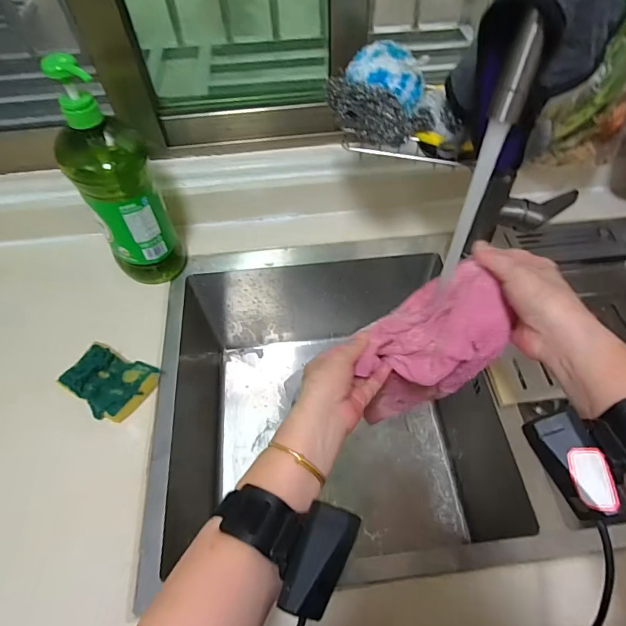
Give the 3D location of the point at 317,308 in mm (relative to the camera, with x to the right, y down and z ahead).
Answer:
(10, -5, 782)

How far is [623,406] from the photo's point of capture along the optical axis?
0.265 metres

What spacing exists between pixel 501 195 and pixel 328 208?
251mm

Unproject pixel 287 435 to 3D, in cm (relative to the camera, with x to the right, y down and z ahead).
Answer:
(-1.9, 9.8, 33.4)

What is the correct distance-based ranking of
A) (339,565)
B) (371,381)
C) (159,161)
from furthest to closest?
(159,161) → (371,381) → (339,565)

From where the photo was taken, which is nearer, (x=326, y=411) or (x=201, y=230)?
(x=326, y=411)

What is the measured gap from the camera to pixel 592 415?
0.953 ft

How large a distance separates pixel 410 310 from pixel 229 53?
0.775 m

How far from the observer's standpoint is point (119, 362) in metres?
0.534

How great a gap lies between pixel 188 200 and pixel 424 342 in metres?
0.421

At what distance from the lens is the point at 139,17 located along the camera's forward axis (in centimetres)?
87.2

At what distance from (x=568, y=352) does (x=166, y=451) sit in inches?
15.94

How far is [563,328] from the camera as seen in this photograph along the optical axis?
0.305 metres

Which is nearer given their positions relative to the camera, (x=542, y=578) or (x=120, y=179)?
(x=542, y=578)

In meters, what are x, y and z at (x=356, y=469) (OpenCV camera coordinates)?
(0.066, 0.238, 0.629)

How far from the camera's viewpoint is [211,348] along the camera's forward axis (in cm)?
74.9

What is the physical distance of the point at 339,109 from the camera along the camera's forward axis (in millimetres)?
461

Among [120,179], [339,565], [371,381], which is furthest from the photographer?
[120,179]

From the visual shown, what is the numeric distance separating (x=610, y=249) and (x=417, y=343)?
0.448 meters

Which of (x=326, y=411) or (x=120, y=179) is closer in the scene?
(x=326, y=411)

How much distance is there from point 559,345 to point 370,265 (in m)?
0.503

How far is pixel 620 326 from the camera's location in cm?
60.8

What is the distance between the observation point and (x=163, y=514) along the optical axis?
0.430 m
